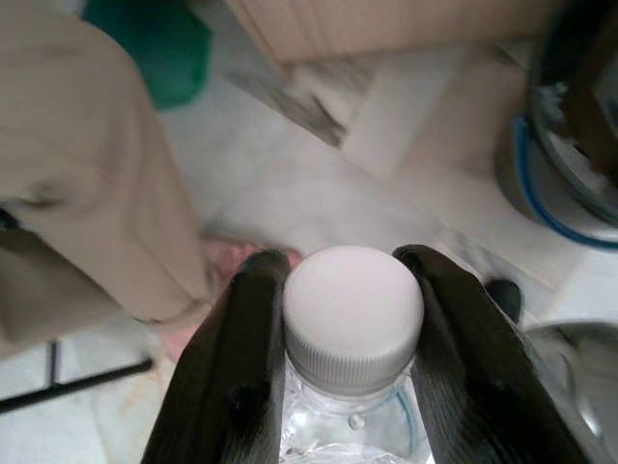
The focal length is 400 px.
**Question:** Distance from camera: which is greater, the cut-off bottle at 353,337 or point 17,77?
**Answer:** point 17,77

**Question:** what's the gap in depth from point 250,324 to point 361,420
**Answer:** approx. 31 mm

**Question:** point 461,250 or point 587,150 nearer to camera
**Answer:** point 587,150

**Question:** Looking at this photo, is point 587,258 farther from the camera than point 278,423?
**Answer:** yes

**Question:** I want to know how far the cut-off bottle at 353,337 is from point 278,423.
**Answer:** approx. 20 mm

